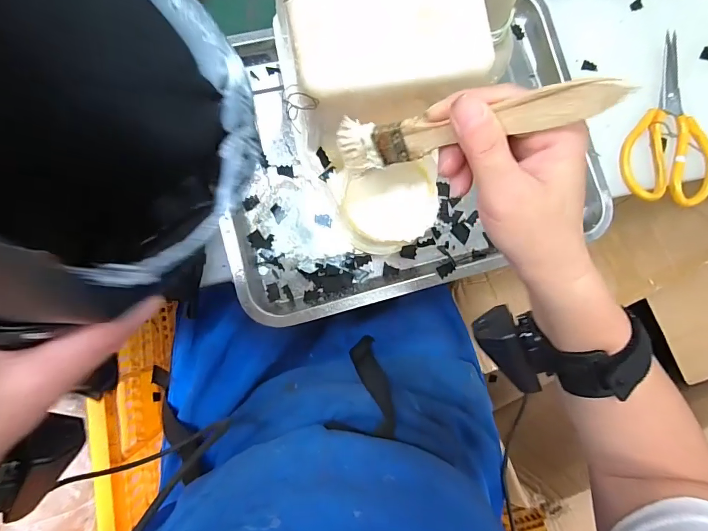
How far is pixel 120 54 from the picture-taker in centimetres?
18.2

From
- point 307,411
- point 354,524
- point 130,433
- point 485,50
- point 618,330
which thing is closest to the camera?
point 354,524

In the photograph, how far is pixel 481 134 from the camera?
7.38 inches

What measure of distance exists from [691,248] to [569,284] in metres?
0.533

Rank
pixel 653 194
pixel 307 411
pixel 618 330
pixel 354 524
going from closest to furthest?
1. pixel 354 524
2. pixel 618 330
3. pixel 307 411
4. pixel 653 194

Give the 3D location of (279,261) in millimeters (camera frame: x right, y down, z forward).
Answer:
(-75, -4, 393)

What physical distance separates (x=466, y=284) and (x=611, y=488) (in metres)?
0.287

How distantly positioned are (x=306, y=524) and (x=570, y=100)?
23.9cm

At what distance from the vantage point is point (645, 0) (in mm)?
459

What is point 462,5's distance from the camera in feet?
0.833

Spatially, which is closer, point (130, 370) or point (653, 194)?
point (653, 194)

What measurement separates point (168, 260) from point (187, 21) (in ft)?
0.354

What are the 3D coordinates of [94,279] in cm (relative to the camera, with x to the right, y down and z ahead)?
(-7.3, 0.4, 11.1)

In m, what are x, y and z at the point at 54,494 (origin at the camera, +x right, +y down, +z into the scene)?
(-0.407, 0.311, 0.535)

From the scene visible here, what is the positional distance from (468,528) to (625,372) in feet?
0.411

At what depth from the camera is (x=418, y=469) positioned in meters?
0.268

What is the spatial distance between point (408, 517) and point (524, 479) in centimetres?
46.4

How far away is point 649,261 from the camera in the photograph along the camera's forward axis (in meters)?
0.576

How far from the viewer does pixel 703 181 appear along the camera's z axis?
440mm

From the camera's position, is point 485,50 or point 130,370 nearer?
point 485,50

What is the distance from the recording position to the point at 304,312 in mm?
369

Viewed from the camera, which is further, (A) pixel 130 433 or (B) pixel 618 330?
(A) pixel 130 433

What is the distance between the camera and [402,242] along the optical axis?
344 mm
